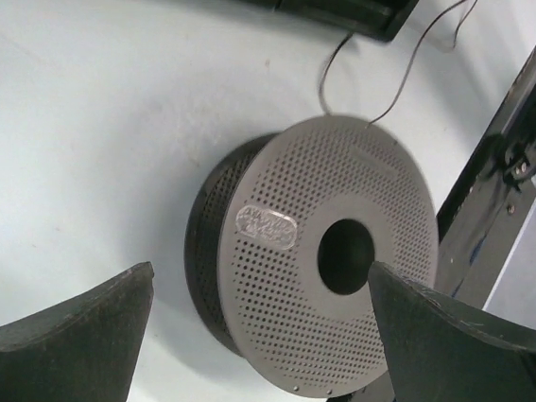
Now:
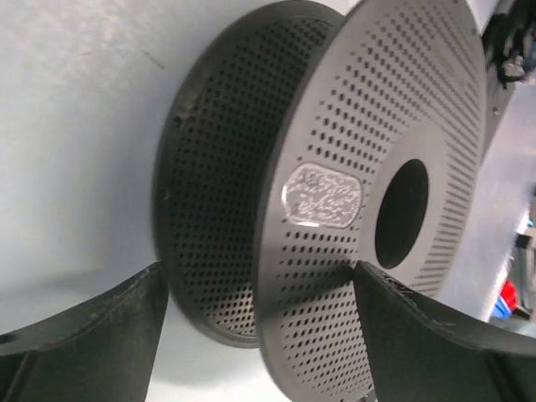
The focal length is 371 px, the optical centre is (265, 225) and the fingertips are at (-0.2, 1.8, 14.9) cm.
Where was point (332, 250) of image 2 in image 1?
[274, 260]
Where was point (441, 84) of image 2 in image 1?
[366, 173]
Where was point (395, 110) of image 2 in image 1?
[321, 184]
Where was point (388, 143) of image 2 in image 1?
[317, 203]
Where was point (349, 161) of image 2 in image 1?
[283, 208]
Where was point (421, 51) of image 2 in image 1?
[339, 153]
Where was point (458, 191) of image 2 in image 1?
[410, 251]
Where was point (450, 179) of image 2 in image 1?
[397, 240]
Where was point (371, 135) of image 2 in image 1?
[300, 196]
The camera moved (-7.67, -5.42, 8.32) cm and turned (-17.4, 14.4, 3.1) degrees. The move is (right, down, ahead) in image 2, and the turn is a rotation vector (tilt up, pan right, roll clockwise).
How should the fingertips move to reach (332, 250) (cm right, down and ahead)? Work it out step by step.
In image 1: (274, 260)
Lens distortion: small
Corrected for the turn = (274, 260) rotated by (17.4, -14.4, -3.1) degrees = (177, 147)
Parallax in x = 177 - 332 = -155 px
Pixels from centre = 177 - 265 = -88 px
Depth = (focal length * move right - pixels from centre * move ahead) / parallax = (371 * (-7.67) - (-88) * 8.32) / (-155) = (-2845.57 - (-732.16)) / (-155) = -2113.41 / (-155) = 13.6 cm
Right of the camera = (x - centre x) * depth / focal length = (332 - 265) * 13.6 / 371 = 2.5 cm
Down from the camera = (y - centre y) * depth / focal length = (250 - 225) * 13.6 / 371 = 0.9 cm
Offset = (right, down, depth) - fingertips = (2.5, 0.9, 13.6) - (-0.2, 1.8, 14.9) = (2.7, -0.9, -1.3) cm
Between the fingers? maybe
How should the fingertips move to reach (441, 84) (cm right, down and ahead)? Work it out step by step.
In image 1: (366, 173)
Lens distortion: small
Corrected for the turn = (366, 173) rotated by (17.4, -14.4, -3.1) degrees = (268, 49)
Parallax in x = 268 - 441 = -173 px
Pixels from centre = 268 - 265 = 3 px
Depth = (focal length * move right - pixels from centre * move ahead) / parallax = (371 * (-7.67) - 3 * 8.32) / (-173) = (-2845.57 - 24.96) / (-173) = -2870.53 / (-173) = 16.6 cm
Right of the camera: about 8.0 cm
Down from the camera: about -6.4 cm
Offset = (right, down, depth) - fingertips = (8.0, -6.4, 16.6) - (-0.2, 1.8, 14.9) = (8.2, -8.2, 1.7) cm
Between the fingers? no
